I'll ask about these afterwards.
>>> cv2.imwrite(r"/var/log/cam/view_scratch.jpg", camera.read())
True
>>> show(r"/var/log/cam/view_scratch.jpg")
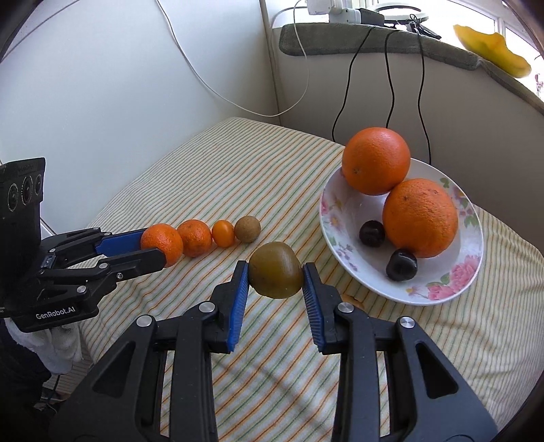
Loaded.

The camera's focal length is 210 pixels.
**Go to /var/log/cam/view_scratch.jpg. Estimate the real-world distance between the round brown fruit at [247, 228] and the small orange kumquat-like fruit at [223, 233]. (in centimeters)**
2.5 cm

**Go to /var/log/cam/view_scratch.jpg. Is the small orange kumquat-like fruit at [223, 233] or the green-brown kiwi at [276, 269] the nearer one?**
The green-brown kiwi

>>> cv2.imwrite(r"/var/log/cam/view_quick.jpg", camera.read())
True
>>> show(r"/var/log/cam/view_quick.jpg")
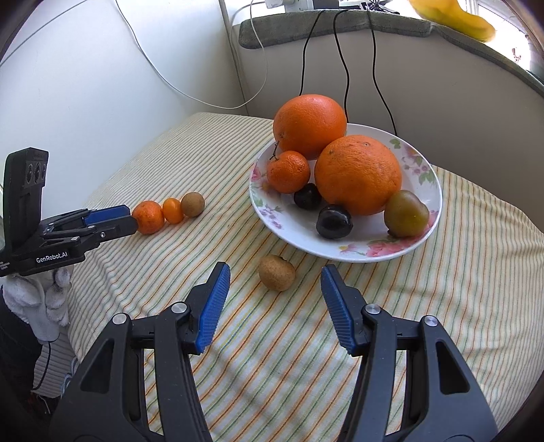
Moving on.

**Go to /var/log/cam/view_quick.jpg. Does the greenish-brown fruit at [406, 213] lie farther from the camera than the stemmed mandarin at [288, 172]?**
No

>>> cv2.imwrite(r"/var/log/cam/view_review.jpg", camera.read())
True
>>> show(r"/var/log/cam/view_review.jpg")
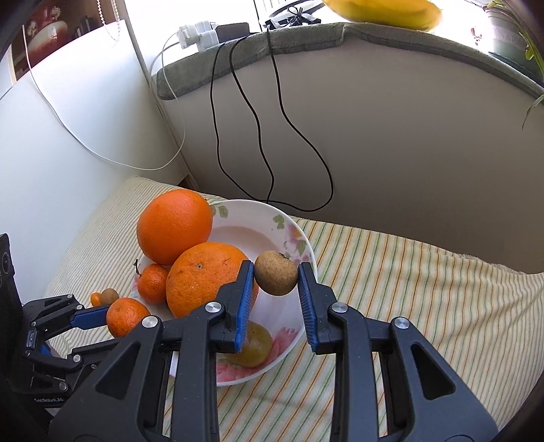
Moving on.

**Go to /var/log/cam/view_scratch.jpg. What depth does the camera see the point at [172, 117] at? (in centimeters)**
33.9 cm

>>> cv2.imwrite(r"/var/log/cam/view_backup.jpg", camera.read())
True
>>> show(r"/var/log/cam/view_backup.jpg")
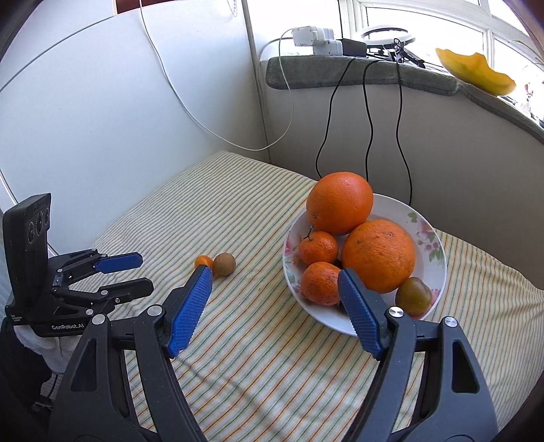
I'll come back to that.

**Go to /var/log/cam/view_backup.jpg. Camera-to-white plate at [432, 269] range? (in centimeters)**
16.5 cm

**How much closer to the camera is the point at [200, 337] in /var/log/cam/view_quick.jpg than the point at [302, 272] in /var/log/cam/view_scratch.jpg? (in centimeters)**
5.0 cm

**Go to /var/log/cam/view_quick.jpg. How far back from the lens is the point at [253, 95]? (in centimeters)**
49.6 cm

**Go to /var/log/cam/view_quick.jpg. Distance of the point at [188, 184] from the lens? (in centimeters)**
25.3 cm

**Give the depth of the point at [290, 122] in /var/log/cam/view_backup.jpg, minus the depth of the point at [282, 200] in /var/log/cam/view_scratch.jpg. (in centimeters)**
22.5 cm

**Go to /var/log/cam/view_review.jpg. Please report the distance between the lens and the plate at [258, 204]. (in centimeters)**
20.5 cm

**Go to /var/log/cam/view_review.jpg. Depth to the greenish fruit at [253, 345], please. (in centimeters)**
10.6 cm

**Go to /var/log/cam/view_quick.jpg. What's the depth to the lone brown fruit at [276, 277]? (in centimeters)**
13.6 cm

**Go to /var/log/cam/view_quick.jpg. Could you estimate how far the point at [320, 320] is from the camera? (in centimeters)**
13.0 cm

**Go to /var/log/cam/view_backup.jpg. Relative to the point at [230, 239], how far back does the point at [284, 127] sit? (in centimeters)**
23.0 cm

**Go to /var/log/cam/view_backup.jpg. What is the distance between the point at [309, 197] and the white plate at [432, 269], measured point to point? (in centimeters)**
15.4 cm

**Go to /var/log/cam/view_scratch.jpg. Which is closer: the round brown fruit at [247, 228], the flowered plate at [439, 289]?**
The flowered plate

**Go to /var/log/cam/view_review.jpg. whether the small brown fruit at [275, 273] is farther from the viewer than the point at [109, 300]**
No

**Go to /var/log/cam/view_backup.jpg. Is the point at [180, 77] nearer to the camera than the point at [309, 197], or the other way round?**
The point at [309, 197]

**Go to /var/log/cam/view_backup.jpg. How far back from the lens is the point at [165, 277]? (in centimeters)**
23.5 cm

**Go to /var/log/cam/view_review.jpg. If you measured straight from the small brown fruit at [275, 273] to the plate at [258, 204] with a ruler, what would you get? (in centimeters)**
10.6 cm

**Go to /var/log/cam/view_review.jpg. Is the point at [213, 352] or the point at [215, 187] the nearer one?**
The point at [213, 352]

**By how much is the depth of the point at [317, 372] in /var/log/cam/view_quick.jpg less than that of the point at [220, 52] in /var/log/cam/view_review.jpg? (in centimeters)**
14.9 cm

